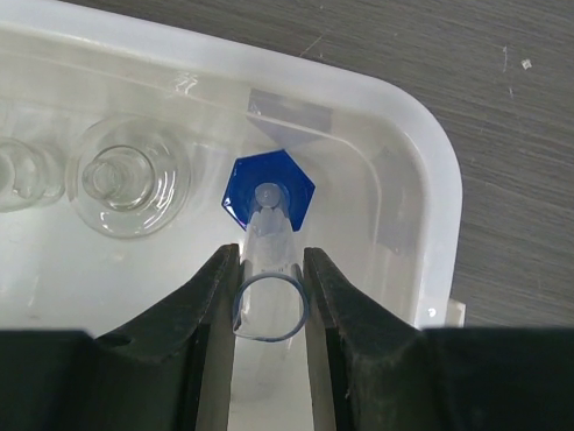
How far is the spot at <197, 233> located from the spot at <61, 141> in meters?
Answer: 0.117 meters
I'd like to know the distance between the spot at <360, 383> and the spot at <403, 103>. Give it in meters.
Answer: 0.124 meters
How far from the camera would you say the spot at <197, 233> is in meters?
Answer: 0.333 meters
